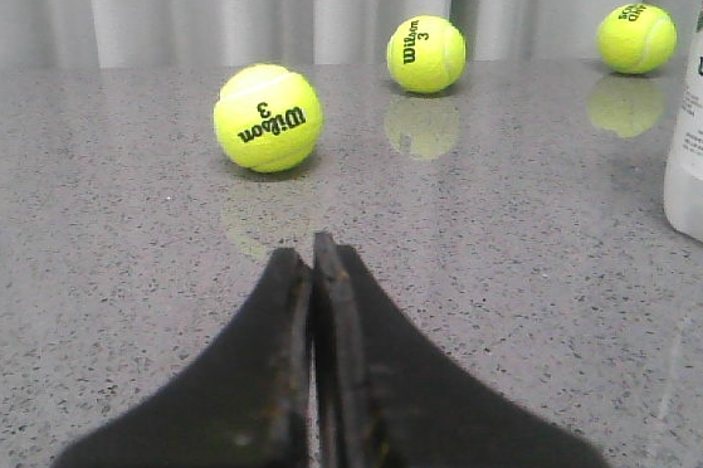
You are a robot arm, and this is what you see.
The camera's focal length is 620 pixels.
**Jaw opening for the ball seen at 267,118? Say it as you would aloud.**
Three inches.

**What is the distance between the camera and the ball seen at 267,118? Say it as you would aloud.**
Fourteen inches.

